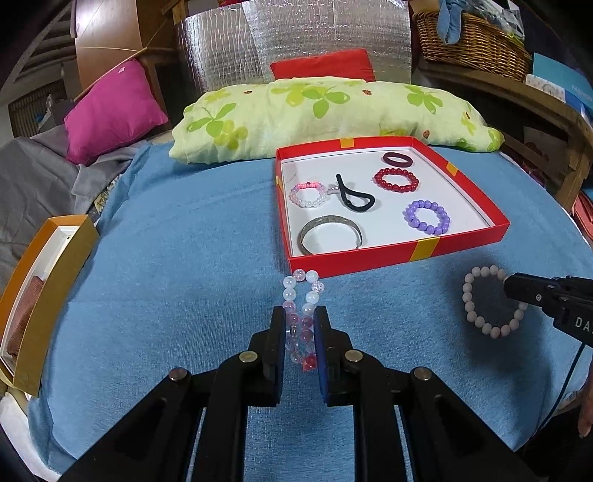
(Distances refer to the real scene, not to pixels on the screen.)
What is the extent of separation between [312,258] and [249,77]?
98.5 cm

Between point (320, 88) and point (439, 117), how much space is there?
0.259 m

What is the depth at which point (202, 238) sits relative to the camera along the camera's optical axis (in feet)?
0.872

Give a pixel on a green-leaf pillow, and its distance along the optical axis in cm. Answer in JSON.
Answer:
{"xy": [333, 115], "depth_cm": 36.0}

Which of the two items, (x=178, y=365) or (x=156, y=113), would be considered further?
(x=156, y=113)

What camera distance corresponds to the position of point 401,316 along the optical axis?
166mm

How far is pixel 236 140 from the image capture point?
14.67 inches

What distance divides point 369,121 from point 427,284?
0.330 metres

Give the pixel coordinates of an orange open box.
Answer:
(40, 289)

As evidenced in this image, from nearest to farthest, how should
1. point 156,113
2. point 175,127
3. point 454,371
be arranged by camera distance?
point 454,371 → point 175,127 → point 156,113

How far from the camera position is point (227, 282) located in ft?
0.702

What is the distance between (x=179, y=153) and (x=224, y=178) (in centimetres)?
12.2

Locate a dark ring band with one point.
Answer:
(396, 159)

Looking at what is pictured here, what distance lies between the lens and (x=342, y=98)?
1.128 ft

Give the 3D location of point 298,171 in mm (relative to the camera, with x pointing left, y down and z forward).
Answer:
(-3, -129, 339)

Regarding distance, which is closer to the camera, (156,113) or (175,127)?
(175,127)

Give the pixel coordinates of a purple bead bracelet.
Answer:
[426, 217]

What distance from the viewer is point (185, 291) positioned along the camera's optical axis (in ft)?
0.696

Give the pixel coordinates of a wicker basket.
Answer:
(474, 40)

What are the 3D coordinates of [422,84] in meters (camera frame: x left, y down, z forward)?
(-0.609, -0.824, 0.739)

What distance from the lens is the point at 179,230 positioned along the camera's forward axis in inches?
11.30

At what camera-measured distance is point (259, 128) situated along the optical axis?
0.365 metres

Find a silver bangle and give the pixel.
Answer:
(329,231)
